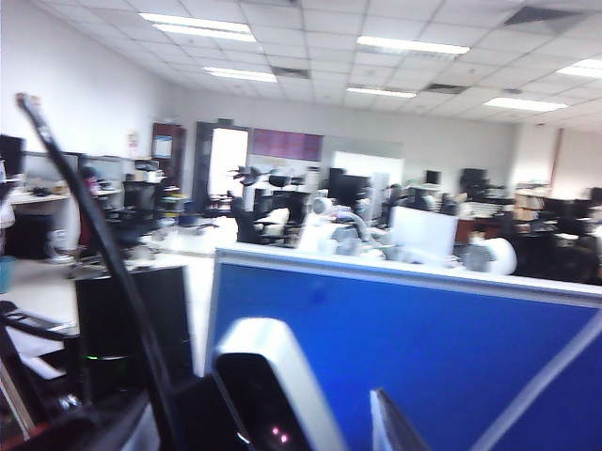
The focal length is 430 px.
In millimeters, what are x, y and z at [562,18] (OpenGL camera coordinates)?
(1928, 1556, -3226)

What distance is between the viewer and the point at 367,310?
0.50 m

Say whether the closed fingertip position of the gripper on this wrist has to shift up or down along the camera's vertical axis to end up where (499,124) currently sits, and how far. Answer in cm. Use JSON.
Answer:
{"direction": "up", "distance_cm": 137.6}

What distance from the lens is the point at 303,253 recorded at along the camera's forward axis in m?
0.54

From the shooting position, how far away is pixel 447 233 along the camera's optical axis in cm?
230.4

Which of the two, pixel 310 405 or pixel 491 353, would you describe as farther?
pixel 491 353

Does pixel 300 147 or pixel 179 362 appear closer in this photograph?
pixel 179 362

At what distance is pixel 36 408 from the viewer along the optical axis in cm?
15.4

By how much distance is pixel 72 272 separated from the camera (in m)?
3.62

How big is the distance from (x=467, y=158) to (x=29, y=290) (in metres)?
5.14

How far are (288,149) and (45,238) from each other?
9.870ft

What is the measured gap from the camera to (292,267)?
0.51 m

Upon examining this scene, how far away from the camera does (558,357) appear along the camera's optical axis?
501 mm

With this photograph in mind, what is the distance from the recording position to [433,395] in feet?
1.69

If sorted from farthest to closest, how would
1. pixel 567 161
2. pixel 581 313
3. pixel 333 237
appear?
1. pixel 567 161
2. pixel 333 237
3. pixel 581 313

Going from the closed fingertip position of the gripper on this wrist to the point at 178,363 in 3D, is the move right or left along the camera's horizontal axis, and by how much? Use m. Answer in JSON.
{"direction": "left", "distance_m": 0.063}

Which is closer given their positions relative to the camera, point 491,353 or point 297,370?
point 297,370

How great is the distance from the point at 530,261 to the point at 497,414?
304.1cm

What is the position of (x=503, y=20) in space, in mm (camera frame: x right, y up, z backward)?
(1564, 1621, -3408)

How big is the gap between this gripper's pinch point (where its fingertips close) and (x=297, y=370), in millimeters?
58

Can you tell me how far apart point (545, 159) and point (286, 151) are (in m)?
3.43

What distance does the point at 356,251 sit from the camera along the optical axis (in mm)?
2396

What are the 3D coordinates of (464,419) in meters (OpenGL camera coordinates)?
(0.190, -0.236, -0.519)

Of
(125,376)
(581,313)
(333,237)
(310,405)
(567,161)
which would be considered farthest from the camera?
(567,161)

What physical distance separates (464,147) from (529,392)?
5.74m

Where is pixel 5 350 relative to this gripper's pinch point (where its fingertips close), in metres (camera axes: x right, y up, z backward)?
(-0.101, -0.009, -0.060)

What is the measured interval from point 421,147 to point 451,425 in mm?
5647
